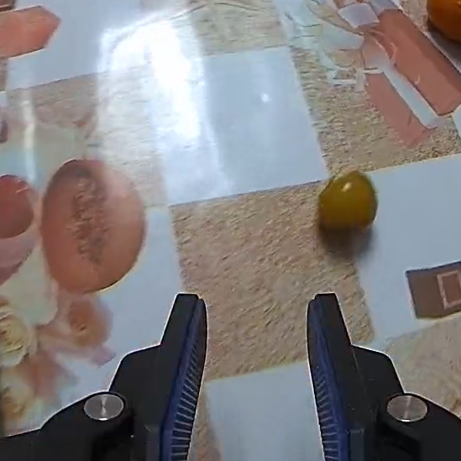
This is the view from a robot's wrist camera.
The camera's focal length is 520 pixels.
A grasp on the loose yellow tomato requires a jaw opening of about 0.021 m.
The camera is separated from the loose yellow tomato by 0.179 m.
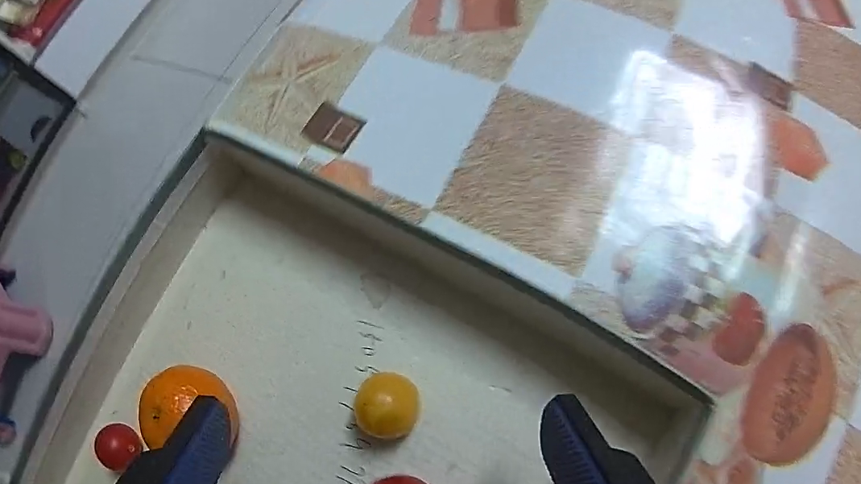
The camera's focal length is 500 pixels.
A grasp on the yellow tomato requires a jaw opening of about 0.022 m.
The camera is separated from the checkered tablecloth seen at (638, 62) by 0.183 m.
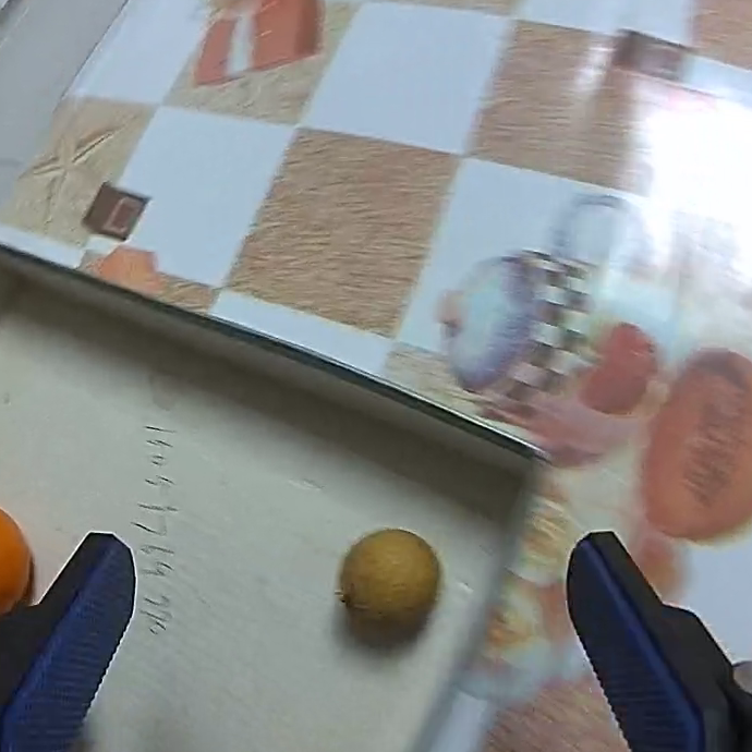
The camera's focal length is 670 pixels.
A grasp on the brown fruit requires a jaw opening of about 0.024 m.
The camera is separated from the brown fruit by 0.151 m.
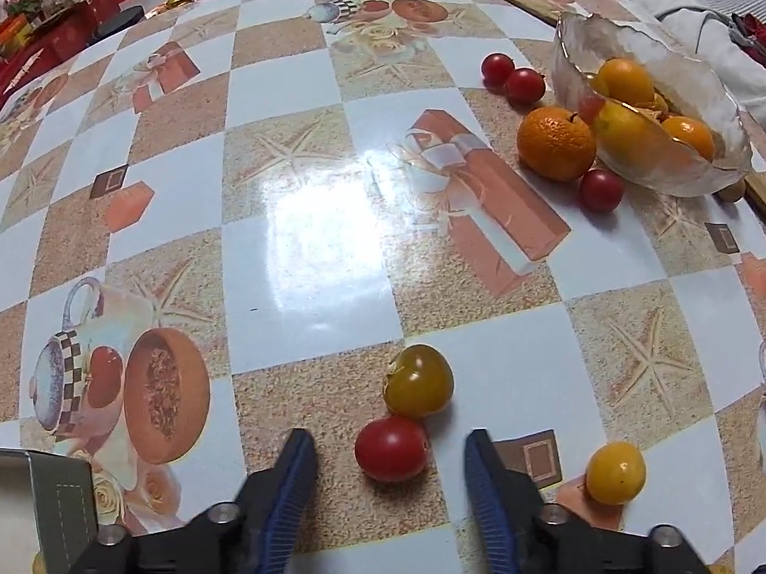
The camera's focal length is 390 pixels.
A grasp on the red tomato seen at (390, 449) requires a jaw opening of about 0.022 m.
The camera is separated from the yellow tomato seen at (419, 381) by 0.114 m.
